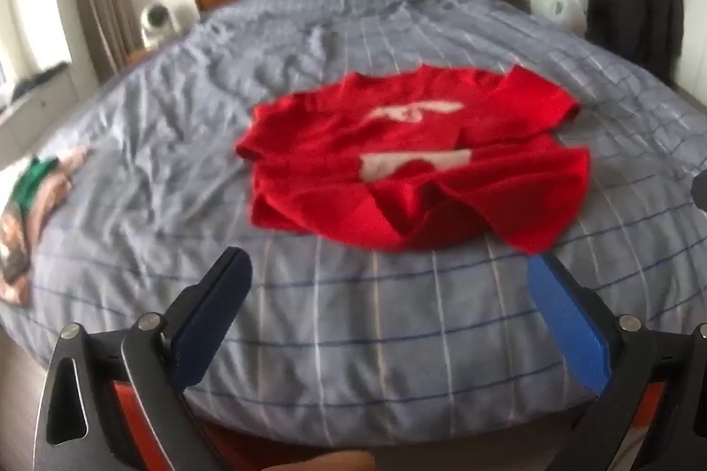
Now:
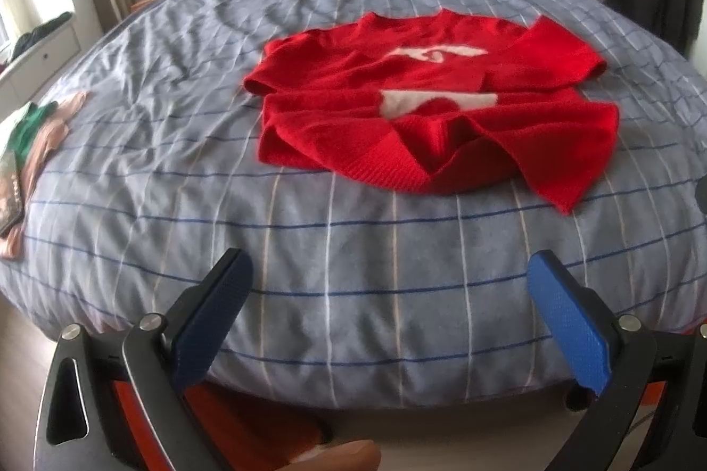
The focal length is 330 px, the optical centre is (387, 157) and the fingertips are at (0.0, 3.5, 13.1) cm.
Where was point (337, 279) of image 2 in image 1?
[325, 332]
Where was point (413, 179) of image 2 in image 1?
[389, 240]
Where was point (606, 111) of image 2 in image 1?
[577, 156]
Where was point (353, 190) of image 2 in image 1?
[337, 251]
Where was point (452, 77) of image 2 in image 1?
[429, 136]
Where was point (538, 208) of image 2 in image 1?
[511, 257]
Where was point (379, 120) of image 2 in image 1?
[359, 185]
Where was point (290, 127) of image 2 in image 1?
[278, 195]
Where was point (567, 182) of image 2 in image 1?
[538, 230]
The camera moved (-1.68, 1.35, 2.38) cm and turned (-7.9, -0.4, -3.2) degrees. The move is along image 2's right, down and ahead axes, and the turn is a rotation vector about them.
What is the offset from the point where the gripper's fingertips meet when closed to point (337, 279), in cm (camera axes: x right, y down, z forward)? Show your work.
In image 1: (325, 332)
Lens distortion: too large to triangulate
Depth by eye ≈ 21.6 cm
Right of the camera ≈ -3.5 cm
Down from the camera ≈ 8.5 cm
Offset = (right, down, depth) - fingertips = (-3.5, 8.5, 21.6) - (0.0, 3.5, 13.1) = (-3.5, 5.0, 8.5) cm
Between the fingers? no
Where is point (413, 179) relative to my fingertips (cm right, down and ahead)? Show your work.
In image 1: (389, 240)
Lens distortion: small
Without the rotation = (389, 240) rotated by (7.9, 0.4, 3.2) degrees = (388, 193)
Parallax in x = 388 - 413 = -25 px
Pixels from centre = 388 - 387 = 1 px
Depth = (focal length · move right - pixels from centre · move ahead) / parallax = (330 · (-1.68) - 1 · 2.38) / (-25) = (-554.4 - 2.38) / (-25) = -556.78 / (-25) = 22.3 cm
Right of the camera = (x - centre x) · depth / focal length = (413 - 387) · 22.3 / 330 = 1.8 cm
Down from the camera = (y - centre y) · depth / focal length = (179 - 157) · 22.3 / 330 = 1.5 cm
Offset = (right, down, depth) - fingertips = (1.8, 1.5, 22.3) - (0.0, 3.5, 13.1) = (1.8, -2.0, 9.2) cm
Between the fingers? no
